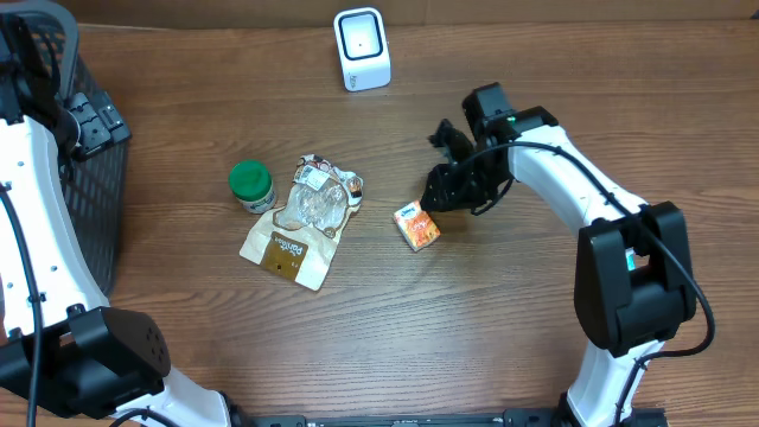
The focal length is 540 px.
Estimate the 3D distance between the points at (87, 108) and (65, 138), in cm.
7.7
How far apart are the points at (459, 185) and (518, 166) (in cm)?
16.9
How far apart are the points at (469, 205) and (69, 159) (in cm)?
52.8
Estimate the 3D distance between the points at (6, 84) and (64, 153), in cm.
16.5
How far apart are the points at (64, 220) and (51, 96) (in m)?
0.132
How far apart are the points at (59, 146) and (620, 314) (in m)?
0.596
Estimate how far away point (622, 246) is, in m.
0.475
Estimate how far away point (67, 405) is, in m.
0.456
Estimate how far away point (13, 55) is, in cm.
50.9
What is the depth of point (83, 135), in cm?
63.1
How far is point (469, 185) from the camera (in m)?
0.777
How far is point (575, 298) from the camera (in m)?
0.539
